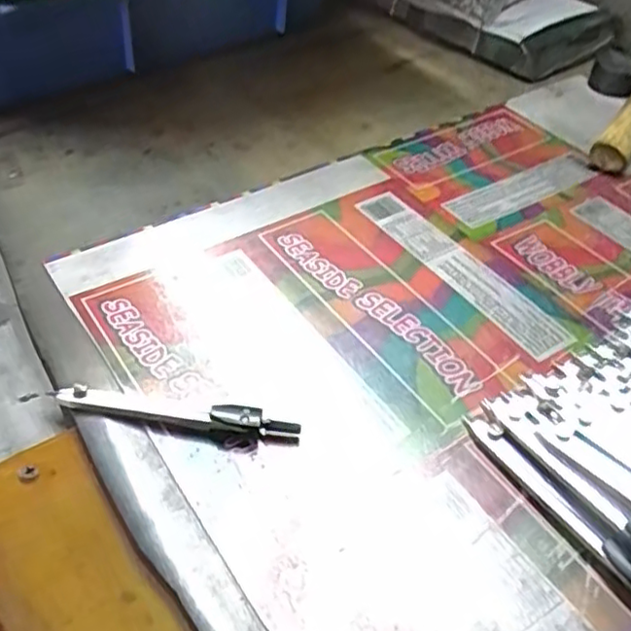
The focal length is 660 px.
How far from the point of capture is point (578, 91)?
1.809 feet

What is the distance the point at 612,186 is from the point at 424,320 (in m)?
0.191

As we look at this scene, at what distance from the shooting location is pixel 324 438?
0.985ft

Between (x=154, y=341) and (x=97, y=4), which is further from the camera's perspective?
(x=97, y=4)

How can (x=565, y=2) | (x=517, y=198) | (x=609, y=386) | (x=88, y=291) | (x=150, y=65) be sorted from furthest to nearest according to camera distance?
(x=565, y=2), (x=150, y=65), (x=517, y=198), (x=88, y=291), (x=609, y=386)

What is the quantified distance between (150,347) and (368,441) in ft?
0.398

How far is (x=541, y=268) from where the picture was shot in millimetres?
396

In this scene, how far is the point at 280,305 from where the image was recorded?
363mm

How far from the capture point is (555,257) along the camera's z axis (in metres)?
0.404

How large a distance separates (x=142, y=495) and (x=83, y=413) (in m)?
0.052

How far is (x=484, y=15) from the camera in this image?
566 millimetres

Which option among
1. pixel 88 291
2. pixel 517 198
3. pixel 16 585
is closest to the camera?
pixel 16 585

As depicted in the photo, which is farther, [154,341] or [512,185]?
[512,185]

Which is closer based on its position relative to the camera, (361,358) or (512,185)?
(361,358)

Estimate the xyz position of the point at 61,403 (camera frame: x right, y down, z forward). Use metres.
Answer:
(-0.118, 0.041, 0.296)

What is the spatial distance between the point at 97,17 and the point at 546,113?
34.2 centimetres

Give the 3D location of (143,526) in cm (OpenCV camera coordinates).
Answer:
(-6.9, 8.5, 25.5)

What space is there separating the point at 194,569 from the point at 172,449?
59mm

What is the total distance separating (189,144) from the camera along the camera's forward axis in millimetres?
468

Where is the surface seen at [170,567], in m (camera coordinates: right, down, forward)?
(-0.055, 0.097, 0.243)

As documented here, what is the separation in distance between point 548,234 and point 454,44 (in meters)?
0.263

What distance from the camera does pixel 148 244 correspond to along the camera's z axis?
390 millimetres

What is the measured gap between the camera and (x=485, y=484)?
0.953ft
